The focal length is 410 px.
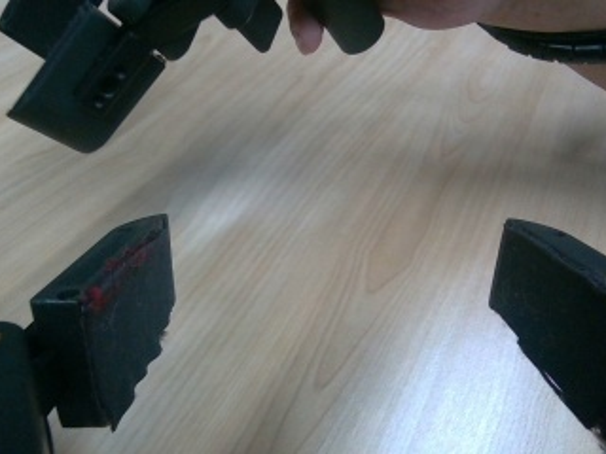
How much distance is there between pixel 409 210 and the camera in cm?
26.4

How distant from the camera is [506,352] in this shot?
0.213m

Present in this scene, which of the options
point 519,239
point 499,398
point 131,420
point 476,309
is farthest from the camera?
point 476,309

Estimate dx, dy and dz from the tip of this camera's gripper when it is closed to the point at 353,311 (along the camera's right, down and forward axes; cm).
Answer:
(1.9, 3.7, 10.4)

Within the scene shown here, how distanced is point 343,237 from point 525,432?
131 millimetres

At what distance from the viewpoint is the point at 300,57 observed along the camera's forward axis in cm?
35.2

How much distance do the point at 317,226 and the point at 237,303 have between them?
0.069 meters

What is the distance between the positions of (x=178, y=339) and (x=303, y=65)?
0.248 metres

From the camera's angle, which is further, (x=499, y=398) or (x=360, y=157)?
(x=360, y=157)

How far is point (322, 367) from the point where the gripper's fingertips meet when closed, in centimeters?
10.5

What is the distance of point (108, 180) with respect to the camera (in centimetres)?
25.3

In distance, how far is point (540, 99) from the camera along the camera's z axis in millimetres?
352

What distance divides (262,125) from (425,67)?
0.167 meters

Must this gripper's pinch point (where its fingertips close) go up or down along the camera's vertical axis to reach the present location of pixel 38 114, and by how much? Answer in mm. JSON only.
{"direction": "up", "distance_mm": 39}

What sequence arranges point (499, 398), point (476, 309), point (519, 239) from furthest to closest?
point (476, 309)
point (499, 398)
point (519, 239)

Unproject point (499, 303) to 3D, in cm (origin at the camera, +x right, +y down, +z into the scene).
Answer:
(4.6, 1.8, 9.7)

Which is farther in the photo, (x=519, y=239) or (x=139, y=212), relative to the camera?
(x=139, y=212)

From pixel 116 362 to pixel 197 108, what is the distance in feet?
0.849

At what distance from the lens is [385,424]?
0.612 feet

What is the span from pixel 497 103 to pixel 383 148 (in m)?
0.123

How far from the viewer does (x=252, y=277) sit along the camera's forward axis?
0.224 metres

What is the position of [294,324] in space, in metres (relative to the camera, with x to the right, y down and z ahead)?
(-0.004, 0.050, 0.210)

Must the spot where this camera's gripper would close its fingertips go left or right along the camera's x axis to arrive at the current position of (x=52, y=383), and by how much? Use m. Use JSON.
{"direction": "left", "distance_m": 0.047}

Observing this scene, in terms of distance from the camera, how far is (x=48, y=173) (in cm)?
25.2

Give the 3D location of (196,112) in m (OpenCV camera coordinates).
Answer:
(-0.078, -0.084, 0.298)

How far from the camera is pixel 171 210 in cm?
24.4

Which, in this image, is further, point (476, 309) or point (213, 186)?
point (213, 186)
